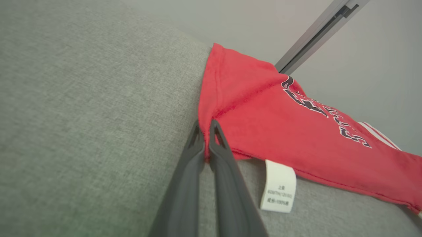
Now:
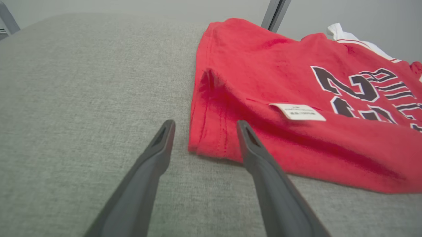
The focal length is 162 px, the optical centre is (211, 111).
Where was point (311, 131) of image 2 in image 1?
moved
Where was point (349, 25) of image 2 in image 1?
[359, 97]
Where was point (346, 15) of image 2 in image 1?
[360, 87]
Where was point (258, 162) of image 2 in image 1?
on the gripper
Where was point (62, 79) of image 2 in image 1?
out of view
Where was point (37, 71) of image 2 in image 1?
out of view
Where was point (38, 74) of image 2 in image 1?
out of view
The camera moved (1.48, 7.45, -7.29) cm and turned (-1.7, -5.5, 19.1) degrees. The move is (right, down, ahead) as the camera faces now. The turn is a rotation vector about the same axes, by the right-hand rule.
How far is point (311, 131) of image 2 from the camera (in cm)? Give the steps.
Same point in image 1: it moved, so can't triangulate
Estimated depth ≈ 11.8 cm
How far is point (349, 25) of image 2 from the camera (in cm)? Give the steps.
Same point in image 1: (359, 97)
Lens distortion: too large to triangulate
Estimated depth ≈ 55.6 cm
